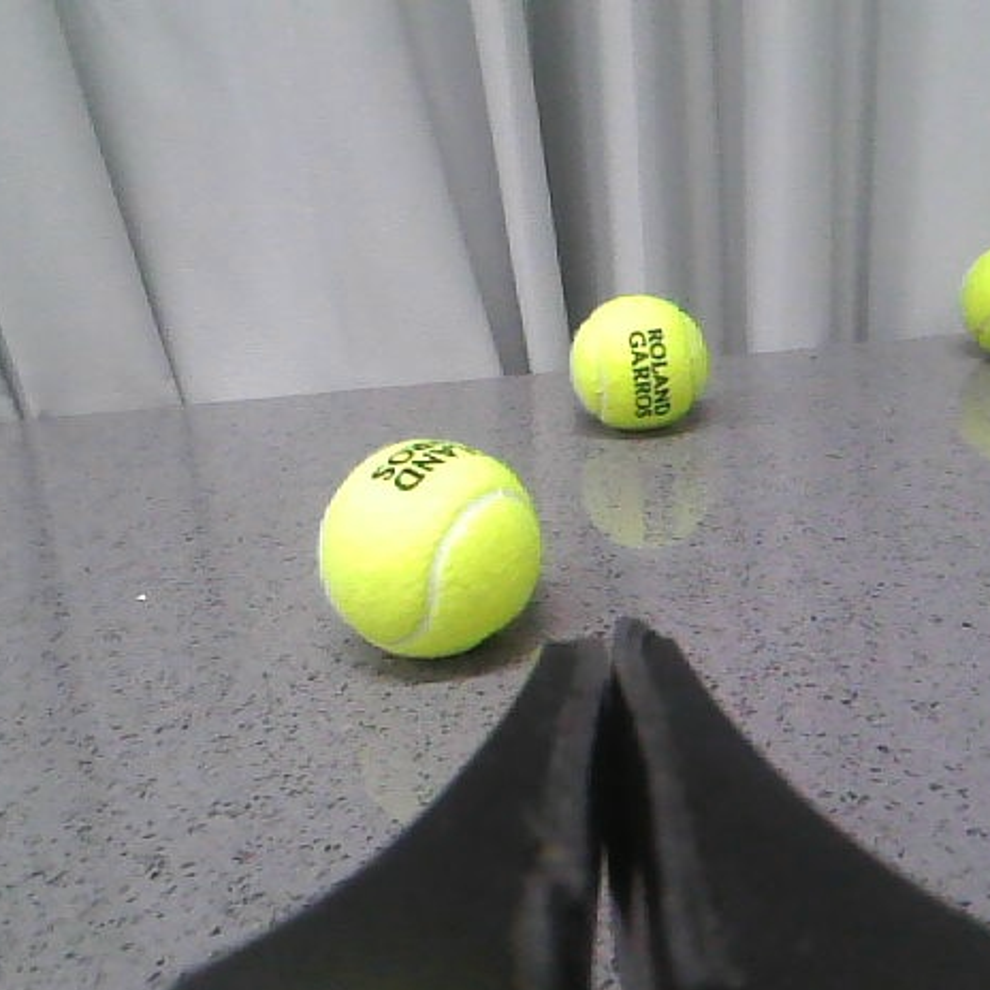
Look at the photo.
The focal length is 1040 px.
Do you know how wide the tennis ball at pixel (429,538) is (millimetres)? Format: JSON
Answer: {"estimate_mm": 67}
